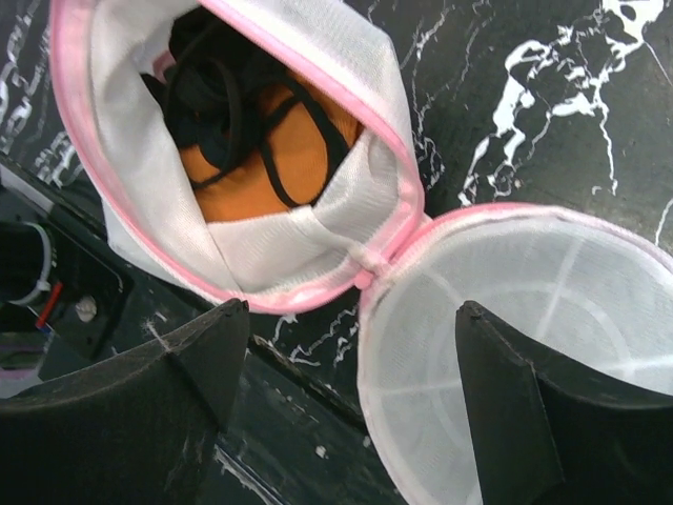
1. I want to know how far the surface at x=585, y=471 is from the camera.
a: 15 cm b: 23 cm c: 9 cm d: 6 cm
d
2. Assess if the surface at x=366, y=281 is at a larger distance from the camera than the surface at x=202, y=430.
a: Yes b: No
a
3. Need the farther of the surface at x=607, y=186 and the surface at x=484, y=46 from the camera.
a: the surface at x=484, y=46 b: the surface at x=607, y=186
a
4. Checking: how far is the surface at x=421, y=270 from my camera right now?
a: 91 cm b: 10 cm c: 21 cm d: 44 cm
c
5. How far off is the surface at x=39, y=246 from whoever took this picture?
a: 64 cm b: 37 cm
b
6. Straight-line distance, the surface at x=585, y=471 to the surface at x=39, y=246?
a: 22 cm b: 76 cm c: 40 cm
c
